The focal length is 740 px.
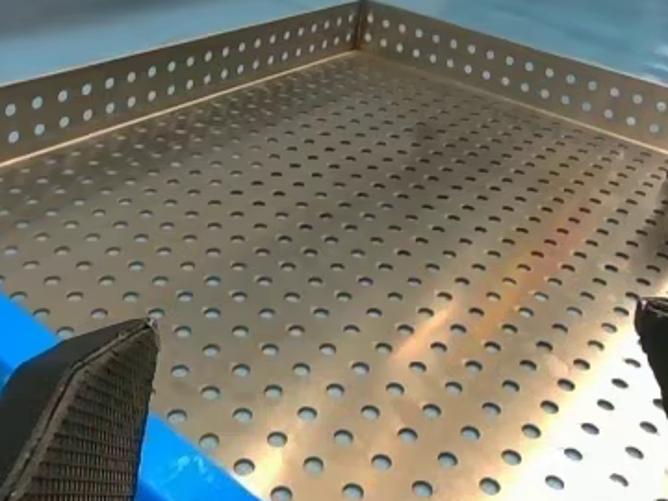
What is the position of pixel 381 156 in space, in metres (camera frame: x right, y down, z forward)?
(0.028, -0.056, 0.434)

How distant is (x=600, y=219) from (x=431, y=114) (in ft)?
0.498

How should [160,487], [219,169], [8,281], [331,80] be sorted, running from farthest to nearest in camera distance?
[331,80] → [219,169] → [8,281] → [160,487]

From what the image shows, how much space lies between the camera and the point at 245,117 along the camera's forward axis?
46.6cm

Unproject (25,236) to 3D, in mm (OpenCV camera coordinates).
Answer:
(-139, -6, 327)

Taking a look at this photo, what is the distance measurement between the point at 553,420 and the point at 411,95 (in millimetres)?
311

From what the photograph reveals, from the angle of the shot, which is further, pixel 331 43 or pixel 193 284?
pixel 331 43

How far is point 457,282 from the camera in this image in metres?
0.334

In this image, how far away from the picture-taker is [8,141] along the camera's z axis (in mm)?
389

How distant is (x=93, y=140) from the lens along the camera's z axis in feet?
1.369

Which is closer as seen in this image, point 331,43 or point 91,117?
point 91,117

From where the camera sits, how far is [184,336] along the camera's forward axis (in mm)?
283

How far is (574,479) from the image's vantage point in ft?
0.804

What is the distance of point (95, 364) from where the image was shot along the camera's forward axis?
8.5 cm

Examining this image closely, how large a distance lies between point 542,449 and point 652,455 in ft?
0.128

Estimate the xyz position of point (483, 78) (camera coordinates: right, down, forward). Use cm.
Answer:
(11.3, -13.0, 55.2)

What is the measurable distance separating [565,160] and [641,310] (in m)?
0.370

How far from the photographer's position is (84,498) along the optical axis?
0.255ft

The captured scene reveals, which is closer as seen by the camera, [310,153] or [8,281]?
[8,281]

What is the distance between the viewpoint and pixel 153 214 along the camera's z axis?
1.164ft

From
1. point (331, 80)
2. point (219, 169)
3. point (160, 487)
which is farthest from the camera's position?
point (331, 80)

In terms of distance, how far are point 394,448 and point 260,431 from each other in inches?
1.78

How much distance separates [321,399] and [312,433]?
1.6 centimetres
